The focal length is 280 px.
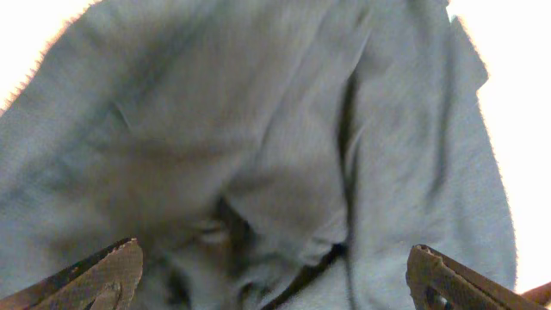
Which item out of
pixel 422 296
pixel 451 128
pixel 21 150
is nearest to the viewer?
pixel 422 296

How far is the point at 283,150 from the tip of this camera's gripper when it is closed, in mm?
102

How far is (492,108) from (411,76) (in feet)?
0.227

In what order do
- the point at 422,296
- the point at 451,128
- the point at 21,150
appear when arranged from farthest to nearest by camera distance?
the point at 451,128 → the point at 21,150 → the point at 422,296

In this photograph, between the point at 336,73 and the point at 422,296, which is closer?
the point at 422,296

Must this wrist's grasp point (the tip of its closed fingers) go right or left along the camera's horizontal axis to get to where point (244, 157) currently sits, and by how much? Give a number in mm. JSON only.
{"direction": "left", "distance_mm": 21}

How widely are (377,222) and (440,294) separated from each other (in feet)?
0.395

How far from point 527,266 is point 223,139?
249 millimetres

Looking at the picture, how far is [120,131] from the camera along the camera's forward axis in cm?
18.4

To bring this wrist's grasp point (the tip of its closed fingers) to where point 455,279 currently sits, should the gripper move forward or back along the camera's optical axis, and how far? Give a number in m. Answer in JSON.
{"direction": "back", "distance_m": 0.024}

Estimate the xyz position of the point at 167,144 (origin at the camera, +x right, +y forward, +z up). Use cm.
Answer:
(-7.2, 18.5, 0.8)

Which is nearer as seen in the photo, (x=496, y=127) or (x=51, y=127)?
(x=51, y=127)

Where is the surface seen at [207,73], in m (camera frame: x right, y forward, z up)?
(-0.047, 0.189, 0.056)

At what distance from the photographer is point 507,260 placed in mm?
212

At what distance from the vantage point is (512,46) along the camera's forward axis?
212 millimetres

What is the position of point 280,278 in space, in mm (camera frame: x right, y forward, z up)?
(2, 187, -82)

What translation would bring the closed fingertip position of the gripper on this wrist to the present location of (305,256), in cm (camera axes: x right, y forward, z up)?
(2.0, 9.5, -3.4)

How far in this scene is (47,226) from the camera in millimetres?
179

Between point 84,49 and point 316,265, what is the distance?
211mm

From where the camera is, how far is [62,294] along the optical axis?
2.41 inches

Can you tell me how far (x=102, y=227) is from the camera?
0.181 meters

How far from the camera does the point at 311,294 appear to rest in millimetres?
193

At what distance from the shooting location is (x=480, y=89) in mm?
209

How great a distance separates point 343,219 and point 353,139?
0.056 metres

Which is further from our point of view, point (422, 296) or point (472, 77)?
point (472, 77)

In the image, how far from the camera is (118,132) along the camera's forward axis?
7.23 inches

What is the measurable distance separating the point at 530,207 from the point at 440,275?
20.4 centimetres
